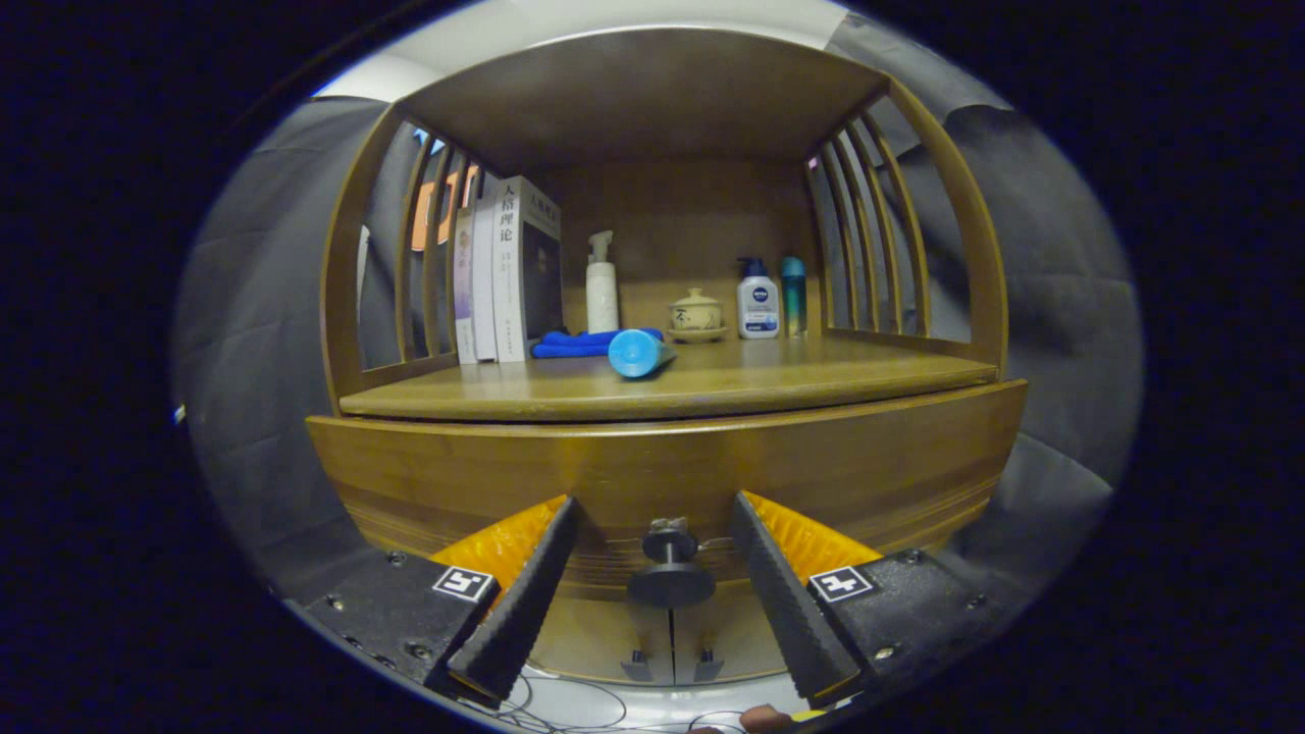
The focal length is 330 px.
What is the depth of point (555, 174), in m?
0.446
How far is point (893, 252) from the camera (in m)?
0.280
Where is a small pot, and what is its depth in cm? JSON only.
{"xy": [695, 312], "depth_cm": 44.0}
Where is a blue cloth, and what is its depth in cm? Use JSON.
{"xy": [586, 345], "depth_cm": 37.3}
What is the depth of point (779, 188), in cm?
44.9
